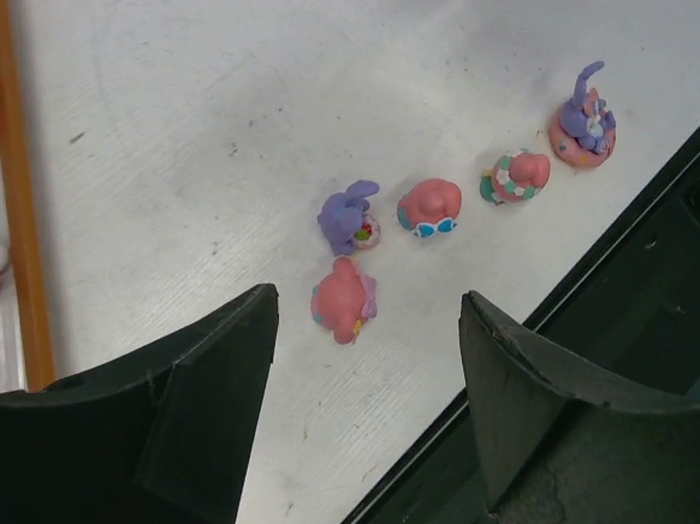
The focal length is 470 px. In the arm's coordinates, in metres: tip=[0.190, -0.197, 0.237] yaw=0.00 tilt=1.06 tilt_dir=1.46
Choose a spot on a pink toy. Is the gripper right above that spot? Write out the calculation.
Pink toy: at (343, 304)
Where the gripper would land: (325, 310)
Gap right in the picture ≈ 0.012 m
Gap up in the picture ≈ 0.004 m
Picture right, in the arm's axes = (cos(yaw), sin(yaw)) = (cos(0.00), sin(0.00)) = (1.000, 0.000)
Picture up, in the arm's axes = (-sin(yaw), cos(yaw)) = (0.000, 1.000)
Move = gap right · picture right + gap up · picture up = 0.012 · (1.000, 0.000) + 0.004 · (0.000, 1.000) = (0.012, 0.004) m
Goal = tip + move = (0.190, -0.197) + (0.012, 0.004) = (0.202, -0.193) m
Distance to move = √(0.012² + 0.004²) = 0.013 m
Lined up (within 0.02 m)? 0.013 < 0.02, so yes
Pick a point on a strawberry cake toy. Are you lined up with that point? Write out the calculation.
Strawberry cake toy: at (520, 176)
Where the gripper would land: (325, 310)
Gap right in the picture ≈ 0.138 m
Gap up in the picture ≈ 0.100 m
Picture right, in the arm's axes = (cos(yaw), sin(yaw)) = (cos(0.00), sin(0.00)) = (1.000, 0.000)
Picture up, in the arm's axes = (-sin(yaw), cos(yaw)) = (0.000, 1.000)
Move = gap right · picture right + gap up · picture up = 0.138 · (1.000, 0.000) + 0.100 · (0.000, 1.000) = (0.138, 0.100) m
Goal = tip + move = (0.190, -0.197) + (0.138, 0.100) = (0.328, -0.097) m
Distance to move = √(0.138² + 0.100²) = 0.170 m
Lined up (within 0.02 m)? 0.170 ≥ 0.02, so no
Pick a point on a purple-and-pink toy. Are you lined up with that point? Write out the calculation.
Purple-and-pink toy: at (349, 227)
Where the gripper would land: (325, 310)
Gap right in the picture ≈ 0.011 m
Gap up in the picture ≈ 0.052 m
Picture right, in the arm's axes = (cos(yaw), sin(yaw)) = (cos(0.00), sin(0.00)) = (1.000, 0.000)
Picture up, in the arm's axes = (-sin(yaw), cos(yaw)) = (0.000, 1.000)
Move = gap right · picture right + gap up · picture up = 0.011 · (1.000, 0.000) + 0.052 · (0.000, 1.000) = (0.011, 0.052) m
Goal = tip + move = (0.190, -0.197) + (0.011, 0.052) = (0.201, -0.145) m
Distance to move = √(0.011² + 0.052²) = 0.053 m
Lined up (within 0.02 m)? 0.053 ≥ 0.02, so no
